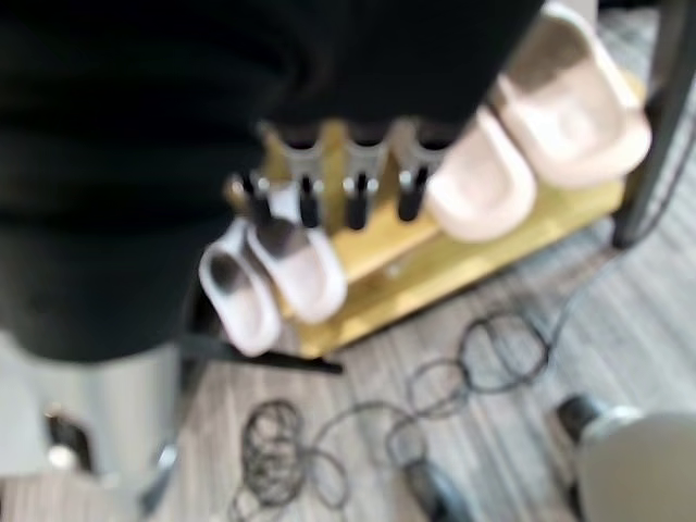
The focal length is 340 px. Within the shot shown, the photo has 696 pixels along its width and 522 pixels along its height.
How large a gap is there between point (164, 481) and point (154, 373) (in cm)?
5.7

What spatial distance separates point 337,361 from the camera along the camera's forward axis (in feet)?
2.356

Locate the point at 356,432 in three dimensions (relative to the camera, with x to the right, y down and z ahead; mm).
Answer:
(46, 295, 656)

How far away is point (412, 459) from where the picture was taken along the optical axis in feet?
1.945

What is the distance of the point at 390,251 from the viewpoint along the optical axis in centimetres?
42.5

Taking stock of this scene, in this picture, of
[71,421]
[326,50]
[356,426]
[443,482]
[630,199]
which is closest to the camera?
[326,50]

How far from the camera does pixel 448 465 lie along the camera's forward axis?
0.563 m

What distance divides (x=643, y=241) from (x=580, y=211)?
128mm

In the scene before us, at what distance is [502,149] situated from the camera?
0.343 metres

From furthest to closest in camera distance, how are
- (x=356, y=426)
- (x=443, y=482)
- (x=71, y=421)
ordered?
(x=356, y=426), (x=443, y=482), (x=71, y=421)

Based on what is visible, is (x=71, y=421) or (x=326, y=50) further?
(x=71, y=421)

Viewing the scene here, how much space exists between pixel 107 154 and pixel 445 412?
2.044 feet

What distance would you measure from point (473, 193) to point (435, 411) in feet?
1.311

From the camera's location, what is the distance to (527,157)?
335mm

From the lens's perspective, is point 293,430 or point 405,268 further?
point 293,430

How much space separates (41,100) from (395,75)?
67mm

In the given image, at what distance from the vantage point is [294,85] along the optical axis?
67 mm

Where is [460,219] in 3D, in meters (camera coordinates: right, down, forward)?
(0.132, -0.060, 0.354)

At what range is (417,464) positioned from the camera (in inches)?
22.47

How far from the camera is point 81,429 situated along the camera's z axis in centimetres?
9.4

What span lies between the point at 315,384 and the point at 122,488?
2.102 ft

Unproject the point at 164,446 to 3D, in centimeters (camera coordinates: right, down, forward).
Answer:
(-5.4, 5.4, 11.1)

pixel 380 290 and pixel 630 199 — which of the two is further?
pixel 380 290
